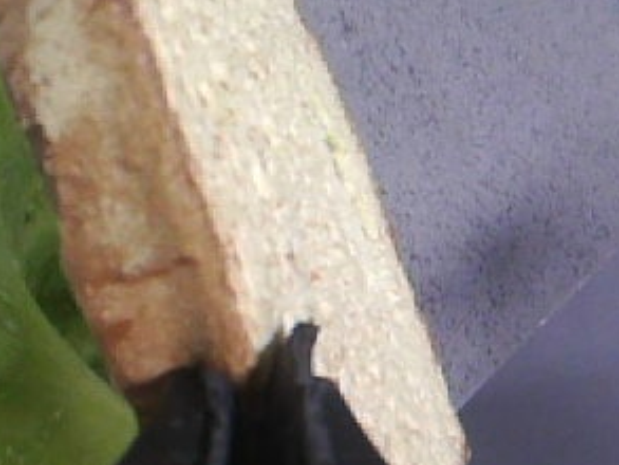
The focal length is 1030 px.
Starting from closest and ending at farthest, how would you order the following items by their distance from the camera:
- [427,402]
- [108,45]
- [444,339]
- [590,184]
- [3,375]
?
[108,45], [427,402], [3,375], [444,339], [590,184]

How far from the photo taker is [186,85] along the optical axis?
12.3 cm

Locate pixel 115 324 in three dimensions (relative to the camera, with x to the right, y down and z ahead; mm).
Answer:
(-23, 11, 121)

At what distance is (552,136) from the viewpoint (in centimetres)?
50.2

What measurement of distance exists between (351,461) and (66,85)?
5.4cm

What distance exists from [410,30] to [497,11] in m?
0.079

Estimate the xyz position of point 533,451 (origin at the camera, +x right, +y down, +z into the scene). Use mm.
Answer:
(219, 214, 1034)

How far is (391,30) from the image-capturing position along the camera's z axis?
449 mm

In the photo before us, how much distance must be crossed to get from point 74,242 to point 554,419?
0.945 m

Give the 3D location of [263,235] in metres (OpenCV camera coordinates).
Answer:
(-0.006, 0.000, 0.134)

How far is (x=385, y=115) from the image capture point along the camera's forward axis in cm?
41.9

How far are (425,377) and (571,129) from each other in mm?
343

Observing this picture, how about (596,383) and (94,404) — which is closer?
(94,404)

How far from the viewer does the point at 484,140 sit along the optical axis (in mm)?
461

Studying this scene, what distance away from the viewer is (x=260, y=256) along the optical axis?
13.1 centimetres

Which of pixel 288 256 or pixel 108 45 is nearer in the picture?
pixel 108 45

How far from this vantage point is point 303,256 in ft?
0.486

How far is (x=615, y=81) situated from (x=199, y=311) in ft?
1.631

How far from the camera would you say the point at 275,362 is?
0.414 feet

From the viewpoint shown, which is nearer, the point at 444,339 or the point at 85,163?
the point at 85,163

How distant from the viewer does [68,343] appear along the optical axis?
0.234 m

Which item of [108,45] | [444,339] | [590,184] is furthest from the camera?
[590,184]
